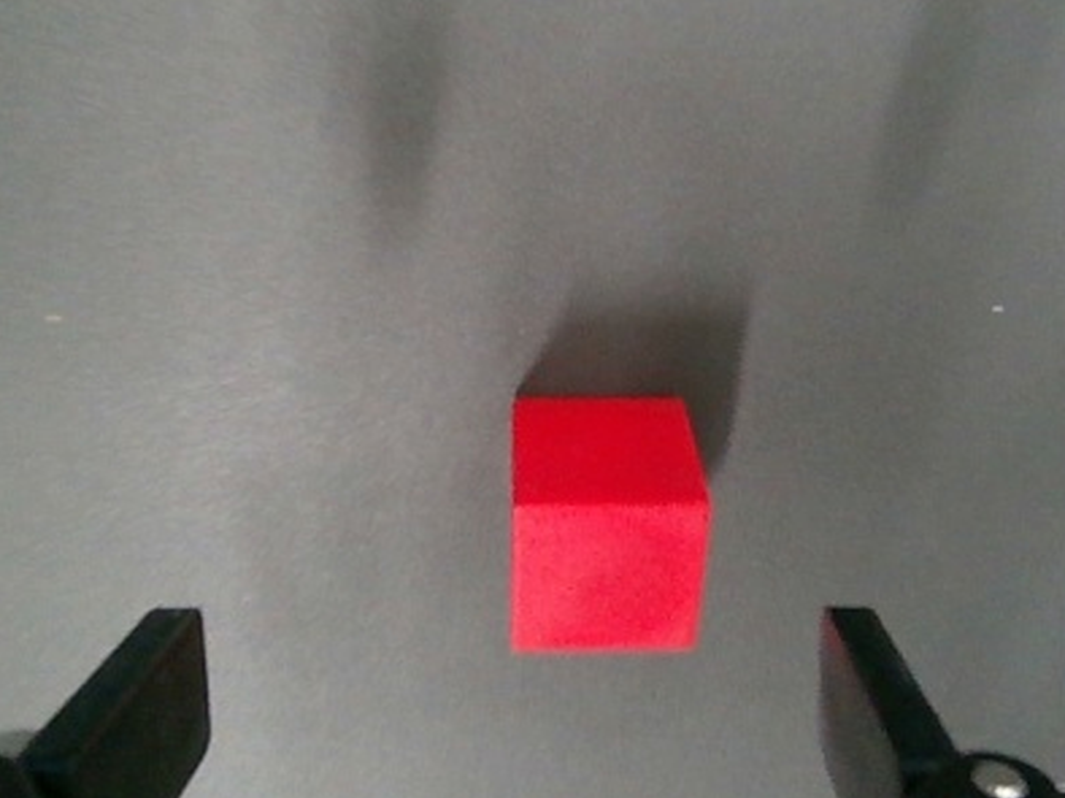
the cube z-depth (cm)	18
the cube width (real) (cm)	3
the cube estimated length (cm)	5
